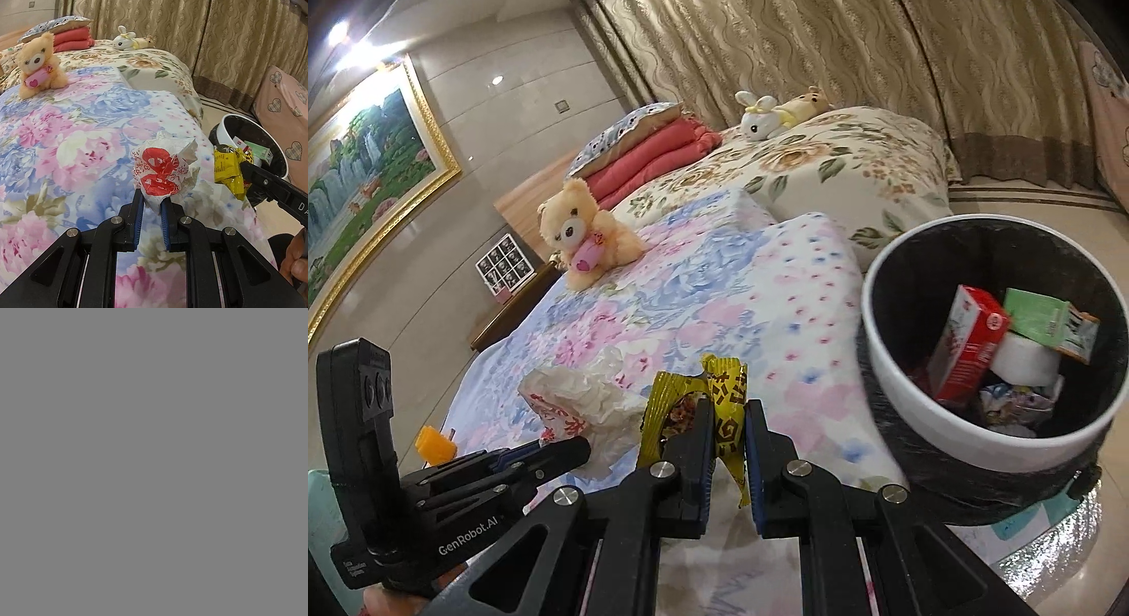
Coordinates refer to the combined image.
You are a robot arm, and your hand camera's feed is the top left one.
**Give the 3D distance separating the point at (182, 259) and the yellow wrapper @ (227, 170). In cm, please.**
11.0 cm

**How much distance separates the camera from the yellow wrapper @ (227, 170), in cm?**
13.3 cm

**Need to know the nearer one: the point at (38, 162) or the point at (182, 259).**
the point at (182, 259)

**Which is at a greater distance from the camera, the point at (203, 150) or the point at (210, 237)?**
the point at (203, 150)

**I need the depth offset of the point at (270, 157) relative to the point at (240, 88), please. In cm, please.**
-123.8 cm

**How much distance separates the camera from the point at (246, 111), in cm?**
171.8 cm

